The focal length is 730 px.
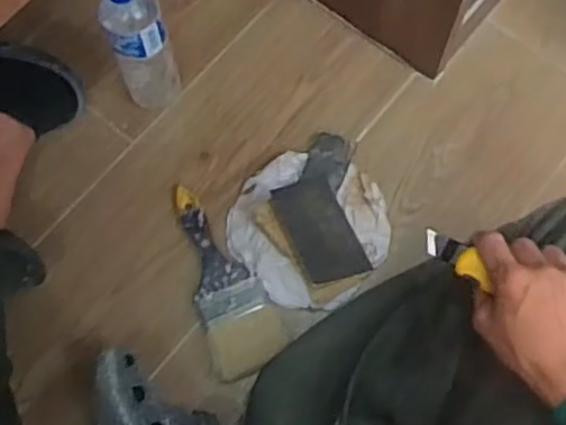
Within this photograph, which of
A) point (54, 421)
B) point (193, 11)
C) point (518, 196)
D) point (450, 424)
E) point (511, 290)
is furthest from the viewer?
point (193, 11)

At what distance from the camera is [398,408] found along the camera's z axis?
0.654 m

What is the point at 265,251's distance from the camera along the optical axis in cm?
79.7

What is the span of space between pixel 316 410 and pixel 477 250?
0.703ft

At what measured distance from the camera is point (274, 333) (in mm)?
760

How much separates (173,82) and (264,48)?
0.125 m

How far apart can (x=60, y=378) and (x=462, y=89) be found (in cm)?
56.9

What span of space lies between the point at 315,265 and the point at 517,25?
41.9 centimetres

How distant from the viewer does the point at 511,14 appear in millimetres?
932

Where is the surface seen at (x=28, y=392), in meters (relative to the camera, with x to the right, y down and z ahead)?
(-0.263, 0.186, 0.750)

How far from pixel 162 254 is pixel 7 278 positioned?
7.19 inches

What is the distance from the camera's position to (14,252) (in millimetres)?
685

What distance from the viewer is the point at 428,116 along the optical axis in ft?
2.874

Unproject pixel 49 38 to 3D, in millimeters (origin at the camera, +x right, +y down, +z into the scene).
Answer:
(-291, -217, 912)

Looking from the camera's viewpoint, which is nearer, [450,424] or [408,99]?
[450,424]

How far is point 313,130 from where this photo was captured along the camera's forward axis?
34.44 inches

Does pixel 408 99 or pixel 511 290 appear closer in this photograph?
pixel 511 290

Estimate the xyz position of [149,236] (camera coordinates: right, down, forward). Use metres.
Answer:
(-0.148, 0.027, 0.810)

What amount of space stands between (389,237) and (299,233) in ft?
0.342

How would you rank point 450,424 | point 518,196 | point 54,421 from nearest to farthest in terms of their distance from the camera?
1. point 450,424
2. point 54,421
3. point 518,196

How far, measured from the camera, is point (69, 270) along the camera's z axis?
0.806 meters

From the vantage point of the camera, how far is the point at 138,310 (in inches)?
30.79

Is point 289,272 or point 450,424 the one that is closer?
point 450,424
